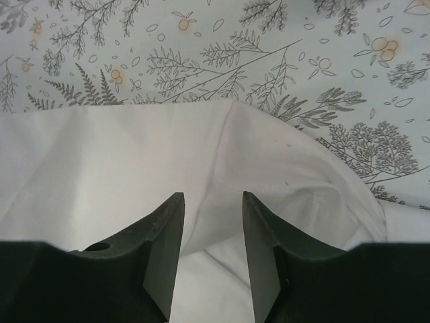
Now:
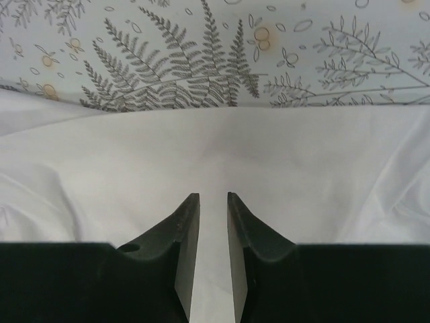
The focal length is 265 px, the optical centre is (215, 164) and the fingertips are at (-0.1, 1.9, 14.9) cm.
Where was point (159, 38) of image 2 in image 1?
[60, 95]
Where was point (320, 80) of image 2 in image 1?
[159, 91]
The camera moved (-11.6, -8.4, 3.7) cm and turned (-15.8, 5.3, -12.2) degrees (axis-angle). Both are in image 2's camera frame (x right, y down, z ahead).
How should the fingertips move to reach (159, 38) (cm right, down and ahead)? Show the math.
In image 1: (60, 95)
Lens distortion: small
Corrected for the turn = (60, 95) rotated by (15.8, -5.3, 12.2) degrees = (30, -42)
Shift in x = 30 - 159 = -129 px
Pixels from centre = 30 - 215 = -185 px
Depth = (focal length × move right - pixels from centre × move ahead) / shift = (265 × (-11.6) - (-185) × 3.7) / (-129) = (-3074 - (-684.5)) / (-129) = -2389.5 / (-129) = 18.5 cm
Right of the camera = (x - centre x) × depth / focal length = (159 - 215) × 18.5 / 265 = -3.9 cm
Down from the camera = (y - centre y) × depth / focal length = (38 - 164) × 18.5 / 265 = -8.8 cm
From the fingertips = (right, down, depth) - fingertips = (-3.9, -8.8, 18.5) - (-0.1, 1.9, 14.9) = (-3.8, -10.7, 3.6) cm
Would the fingertips close on that exact spot? no
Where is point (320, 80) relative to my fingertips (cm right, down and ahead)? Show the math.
In image 1: (159, 91)
Lens distortion: small
Corrected for the turn = (159, 91) rotated by (15.8, -5.3, 12.2) degrees = (152, -14)
Shift in x = 152 - 320 = -168 px
Pixels from centre = 152 - 215 = -63 px
Depth = (focal length × move right - pixels from centre × move ahead) / shift = (265 × (-11.6) - (-63) × 3.7) / (-168) = (-3074 - (-233.1)) / (-168) = -2840.9 / (-168) = 16.9 cm
Right of the camera = (x - centre x) × depth / focal length = (320 - 215) × 16.9 / 265 = 6.7 cm
Down from the camera = (y - centre y) × depth / focal length = (80 - 164) × 16.9 / 265 = -5.4 cm
From the fingertips = (right, down, depth) - fingertips = (6.7, -5.4, 16.9) - (-0.1, 1.9, 14.9) = (6.8, -7.3, 2.0) cm
Would the fingertips close on that exact spot? no
